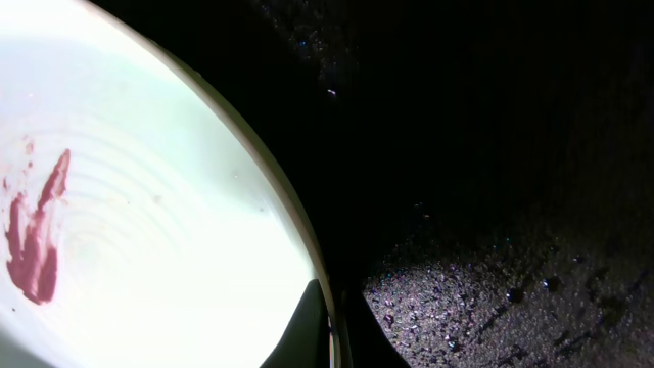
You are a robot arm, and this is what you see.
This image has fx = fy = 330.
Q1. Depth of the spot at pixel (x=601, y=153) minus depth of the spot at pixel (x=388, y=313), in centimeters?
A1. about -2.9 centimetres

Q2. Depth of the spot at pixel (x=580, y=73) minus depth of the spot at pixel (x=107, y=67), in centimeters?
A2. about -2.2 centimetres

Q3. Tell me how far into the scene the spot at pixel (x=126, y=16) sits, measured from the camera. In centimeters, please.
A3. about 8.4 centimetres

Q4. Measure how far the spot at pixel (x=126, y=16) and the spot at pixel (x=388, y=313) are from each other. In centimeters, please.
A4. about 10.9 centimetres

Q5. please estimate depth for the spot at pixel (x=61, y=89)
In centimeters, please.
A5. about 9.6 centimetres

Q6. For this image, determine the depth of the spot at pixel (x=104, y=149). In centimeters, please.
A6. about 9.9 centimetres

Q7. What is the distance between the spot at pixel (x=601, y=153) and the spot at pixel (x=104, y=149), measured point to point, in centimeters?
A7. about 13.0 centimetres

